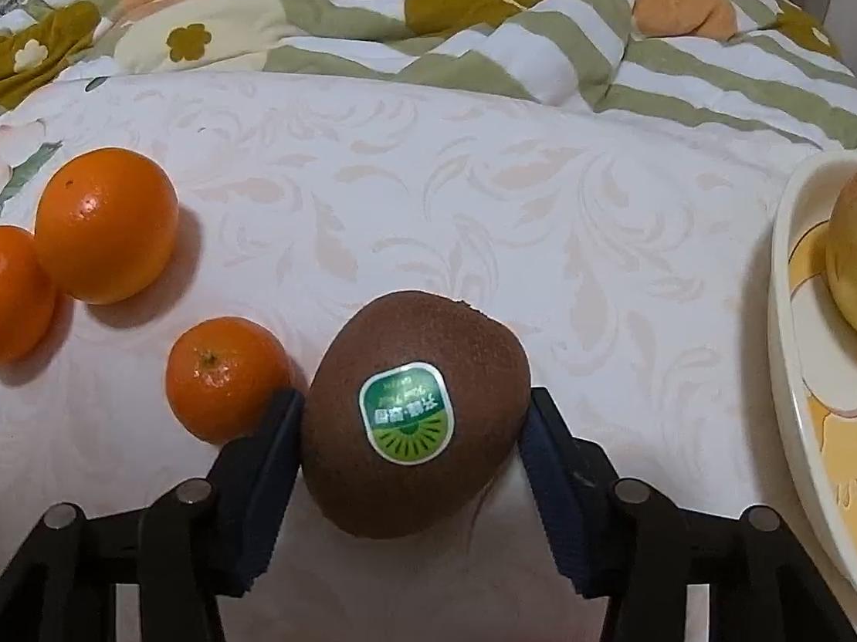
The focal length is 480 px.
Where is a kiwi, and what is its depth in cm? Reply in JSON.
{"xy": [414, 413], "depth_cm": 9.2}
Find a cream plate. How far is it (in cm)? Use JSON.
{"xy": [794, 371], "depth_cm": 9.5}
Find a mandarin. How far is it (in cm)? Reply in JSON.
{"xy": [226, 379], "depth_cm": 11.2}
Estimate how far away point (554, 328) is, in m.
0.145
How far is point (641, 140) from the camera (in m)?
0.185
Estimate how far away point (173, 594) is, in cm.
4.9
